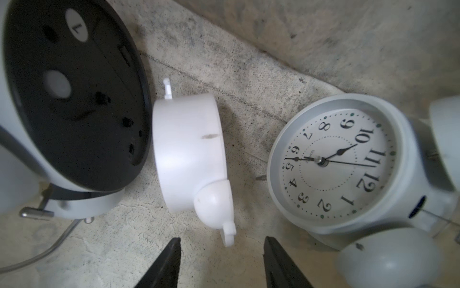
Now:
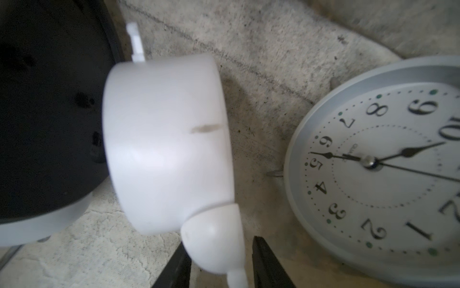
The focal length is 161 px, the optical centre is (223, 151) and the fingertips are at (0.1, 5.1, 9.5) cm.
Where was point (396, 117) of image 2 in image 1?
[334, 130]
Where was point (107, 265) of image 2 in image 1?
[131, 246]
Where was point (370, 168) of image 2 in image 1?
[320, 164]
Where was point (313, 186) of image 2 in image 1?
[288, 182]
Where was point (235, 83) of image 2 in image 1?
[229, 109]
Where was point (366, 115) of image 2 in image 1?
[318, 130]
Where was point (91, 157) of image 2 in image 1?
[128, 160]
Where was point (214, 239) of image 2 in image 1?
[214, 200]
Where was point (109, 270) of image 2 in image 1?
[133, 249]
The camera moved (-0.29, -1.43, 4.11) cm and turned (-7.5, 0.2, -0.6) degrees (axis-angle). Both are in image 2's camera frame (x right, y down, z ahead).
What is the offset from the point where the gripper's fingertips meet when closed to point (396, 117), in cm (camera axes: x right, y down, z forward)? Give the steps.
Same point in image 1: (334, 130)
Lens distortion: small
Without the rotation = (334, 130) rotated by (7.5, -0.2, 0.6) degrees = (336, 109)
Shift in x = 336 - 396 = -60 px
Pixels from centre = 336 - 223 = 113 px
Depth = (focal length * move right - pixels from centre * move ahead) / shift = (161 * (-0.29) - 113 * 4.11) / (-60) = (-46.69 - 464.43) / (-60) = -511.12 / (-60) = 8.5 cm
Right of the camera = (x - centre x) * depth / focal length = (396 - 223) * 8.5 / 161 = 9.1 cm
Down from the camera = (y - centre y) * depth / focal length = (117 - 151) * 8.5 / 161 = -1.8 cm
Offset = (right, down, depth) - fingertips = (9.1, -1.8, 8.5) - (0.1, 5.1, 9.5) = (9.0, -6.9, -1.0) cm
Between the fingers? no
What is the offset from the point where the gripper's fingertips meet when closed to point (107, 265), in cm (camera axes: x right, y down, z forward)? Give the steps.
Same point in image 1: (131, 246)
Lens distortion: small
Without the rotation = (131, 246) rotated by (7.5, -0.2, 0.6) degrees = (135, 219)
Shift in y = 219 - 265 = -46 px
Pixels from centre = 219 - 151 = 68 px
Depth = (focal length * move down - pixels from centre * move ahead) / shift = (161 * (-1.43) - 68 * 4.11) / (-46) = (-230.23 - 279.48) / (-46) = -509.71 / (-46) = 11.1 cm
Right of the camera: about -8.1 cm
Down from the camera: about 7.3 cm
Offset = (right, down, depth) - fingertips = (-8.1, 7.3, 11.1) - (0.1, 5.1, 9.5) = (-8.2, 2.2, 1.6) cm
Between the fingers? no
